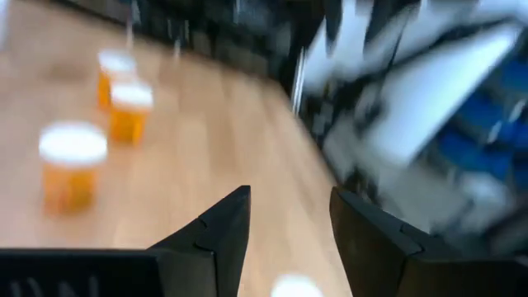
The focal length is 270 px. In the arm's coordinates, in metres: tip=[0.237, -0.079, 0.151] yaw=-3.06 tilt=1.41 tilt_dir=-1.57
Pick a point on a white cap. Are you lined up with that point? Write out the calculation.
White cap: pixel (72, 143)
Spot straight below the gripper: below the image
Error right in the image: about -0.141 m
Error up in the image: about 0.107 m
Image right, in the arm's axes = (cos(yaw), sin(yaw)) = (cos(-3.06), sin(-3.06)) = (-0.997, -0.082)
Image up, in the arm's axes = (-sin(yaw), cos(yaw)) = (0.082, -0.997)
Move = error right * image right + error up * image up = -0.141 * (-0.997, -0.082) + 0.107 * (0.082, -0.997) = (0.149, -0.095) m
Goal = tip + move = (0.237, -0.079) + (0.149, -0.095) = (0.386, -0.174) m
Distance to move = sqrt(0.149^2 + (-0.095)^2) = 0.177 m
Lined up (within 0.02 m)? 0.177 >= 0.02, so no
